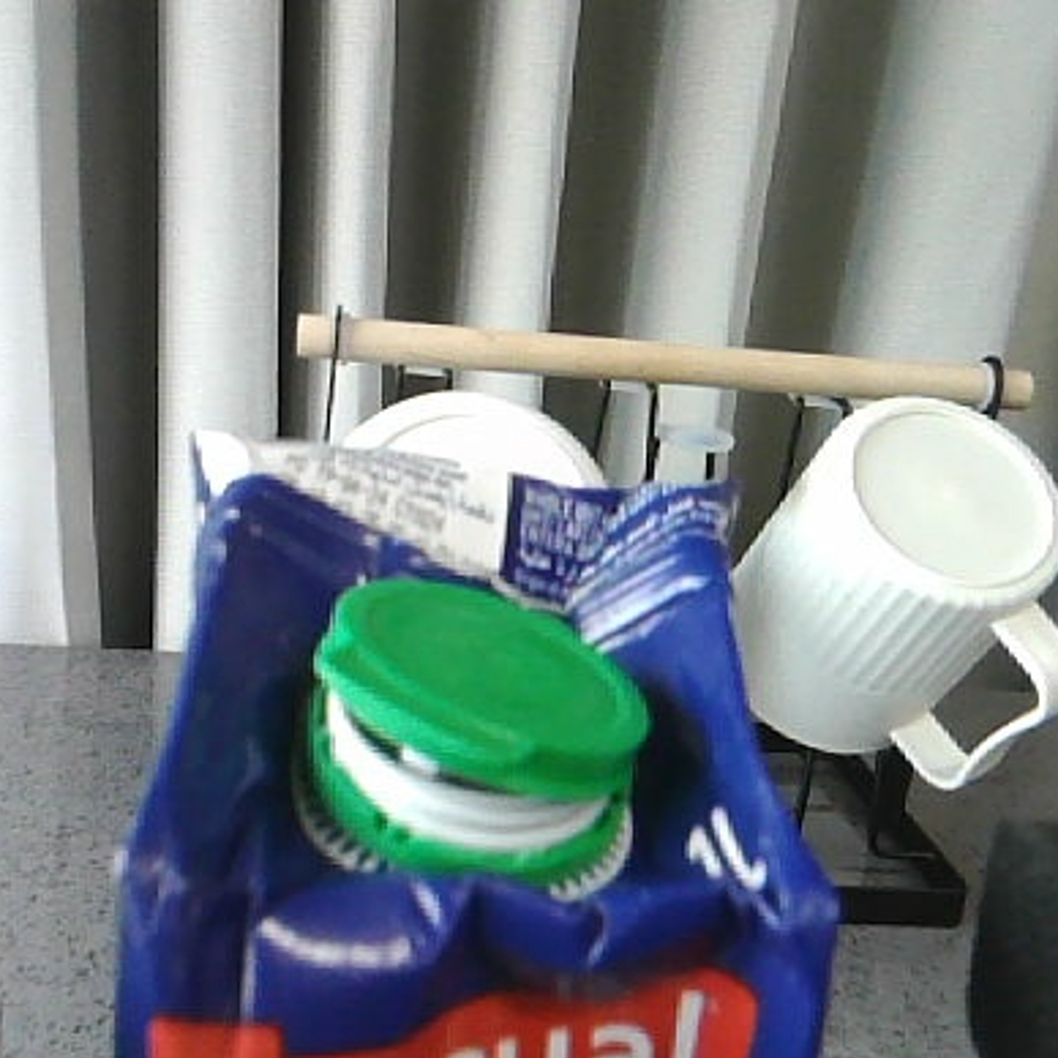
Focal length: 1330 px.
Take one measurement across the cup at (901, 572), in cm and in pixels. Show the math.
True size ≈ 12.2 cm
Endpoints: (882, 403), (925, 777)
Size in pixels = sqrt((925 - 882)^2 + (777 - 403)^2) = 376 px
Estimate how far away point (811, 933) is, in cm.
10.5
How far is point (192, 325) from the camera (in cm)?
54.2
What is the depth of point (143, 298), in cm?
57.8
